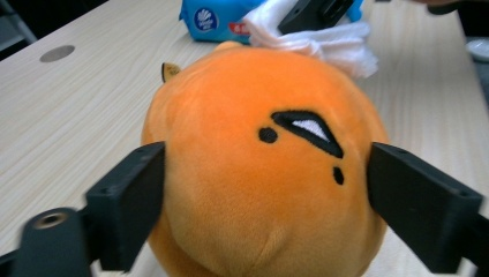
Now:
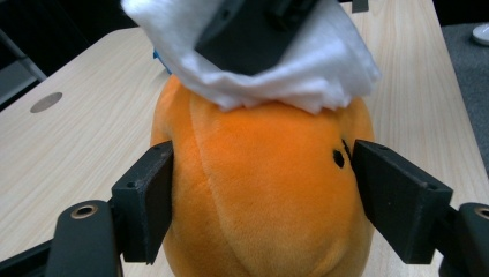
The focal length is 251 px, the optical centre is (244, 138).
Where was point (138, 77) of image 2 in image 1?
[158, 39]
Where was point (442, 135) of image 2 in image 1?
[461, 116]
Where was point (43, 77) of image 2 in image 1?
[32, 38]
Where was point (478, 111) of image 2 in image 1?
hidden
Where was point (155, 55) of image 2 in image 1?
[180, 17]
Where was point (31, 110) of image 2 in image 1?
[41, 59]
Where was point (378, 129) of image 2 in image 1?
[402, 106]
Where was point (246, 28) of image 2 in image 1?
moved
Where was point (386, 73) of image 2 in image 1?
[409, 59]
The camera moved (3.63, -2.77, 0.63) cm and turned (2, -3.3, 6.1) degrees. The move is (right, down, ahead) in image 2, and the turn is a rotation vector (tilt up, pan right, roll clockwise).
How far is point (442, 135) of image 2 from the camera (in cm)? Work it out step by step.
Same point in image 1: (461, 116)
Lens distortion: small
With the camera's turn undone = (461, 116) rotated by (-2, 3.3, -6.1) degrees = (483, 99)
Disparity in x = 483 − 442 = 41 px
Pixels from centre = 483 − 244 = 239 px
Depth = (focal length × move right − pixels from centre × move ahead) / disparity = (251 × 3.63 − 239 × 0.63) / 41 = (911.13 − 150.57) / 41 = 760.56 / 41 = 18.6 cm
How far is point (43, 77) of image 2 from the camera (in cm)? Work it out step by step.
Same point in image 1: (32, 38)
Lens distortion: small
With the camera's turn undone = (32, 38) rotated by (-2, 3.3, -6.1) degrees = (50, 73)
Disparity in x = 50 − 43 = 7 px, too small to triangulate
Estimated depth ≈ 160.4 cm
